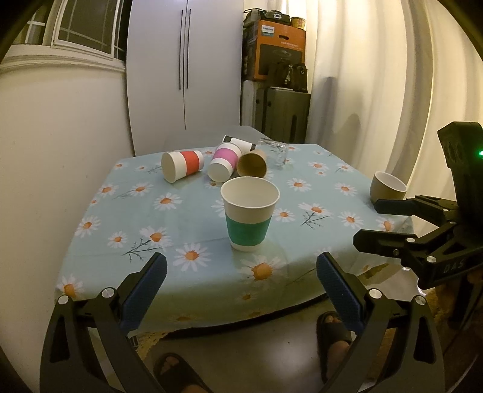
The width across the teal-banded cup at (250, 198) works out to 0.06 meters.
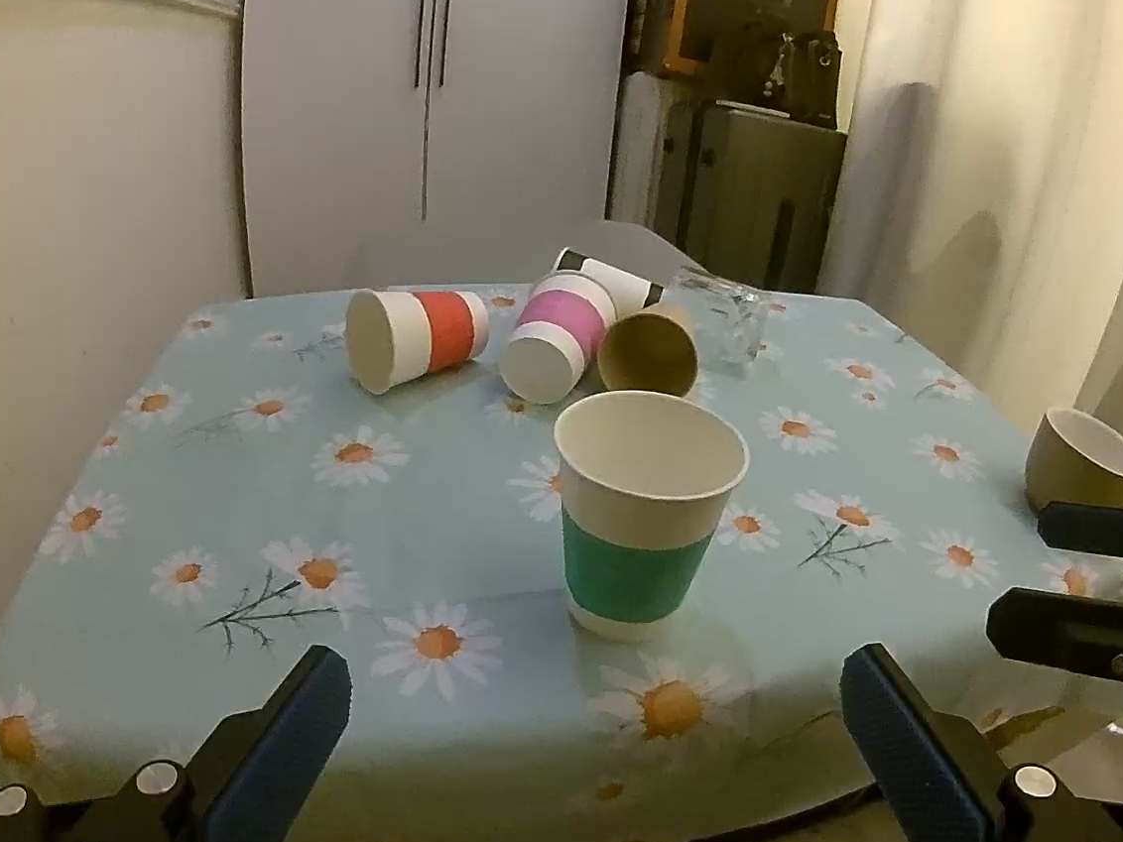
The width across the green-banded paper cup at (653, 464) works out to 0.06 meters.
